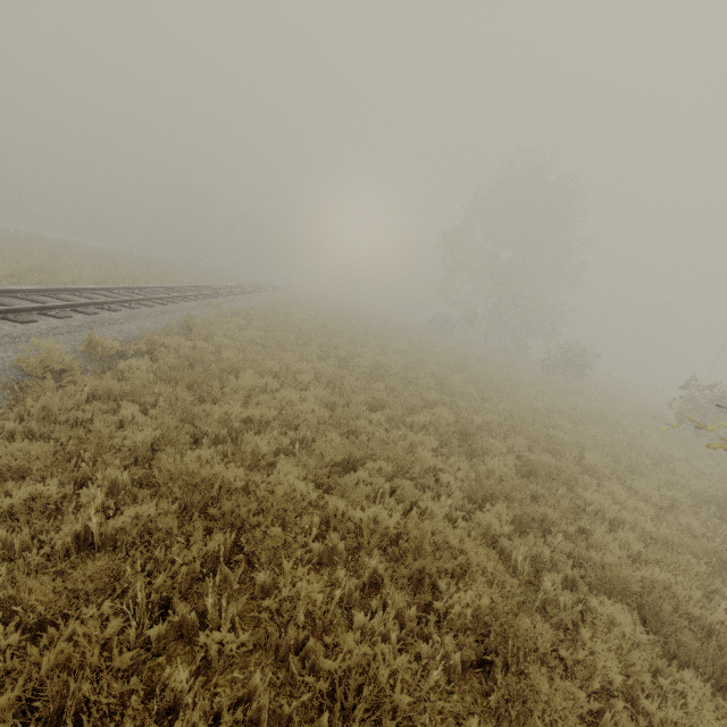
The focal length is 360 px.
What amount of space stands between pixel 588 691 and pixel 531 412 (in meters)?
11.4

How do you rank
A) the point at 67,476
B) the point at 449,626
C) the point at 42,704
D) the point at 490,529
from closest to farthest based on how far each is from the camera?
the point at 42,704 → the point at 449,626 → the point at 67,476 → the point at 490,529

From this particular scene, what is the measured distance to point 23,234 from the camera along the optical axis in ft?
98.7

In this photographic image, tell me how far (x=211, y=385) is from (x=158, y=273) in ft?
81.6

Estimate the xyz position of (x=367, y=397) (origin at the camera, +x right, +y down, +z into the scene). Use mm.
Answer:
(109, 920, 9984)

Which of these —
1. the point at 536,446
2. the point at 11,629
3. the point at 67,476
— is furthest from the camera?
the point at 536,446

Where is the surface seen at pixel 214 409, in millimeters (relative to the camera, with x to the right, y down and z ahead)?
(-2817, 868, 6855)

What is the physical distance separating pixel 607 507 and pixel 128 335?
1147cm

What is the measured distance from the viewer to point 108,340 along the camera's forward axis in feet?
26.3

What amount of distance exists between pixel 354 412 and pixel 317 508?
3.62 metres

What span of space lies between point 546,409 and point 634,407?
30.5 ft

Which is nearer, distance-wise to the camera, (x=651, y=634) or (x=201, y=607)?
(x=201, y=607)

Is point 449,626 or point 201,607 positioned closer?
point 201,607

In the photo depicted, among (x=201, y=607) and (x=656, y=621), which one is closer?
(x=201, y=607)

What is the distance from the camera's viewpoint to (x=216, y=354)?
410 inches

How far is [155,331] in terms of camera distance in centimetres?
1080

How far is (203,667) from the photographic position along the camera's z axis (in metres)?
2.92

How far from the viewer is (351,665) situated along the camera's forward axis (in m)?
2.68

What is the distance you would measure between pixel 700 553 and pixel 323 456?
6196 millimetres

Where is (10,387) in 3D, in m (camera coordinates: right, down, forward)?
(-5.53, 0.38, 5.70)

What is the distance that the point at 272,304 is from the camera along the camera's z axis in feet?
85.2

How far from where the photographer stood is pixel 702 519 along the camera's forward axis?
7727 mm

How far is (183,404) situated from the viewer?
21.2 feet
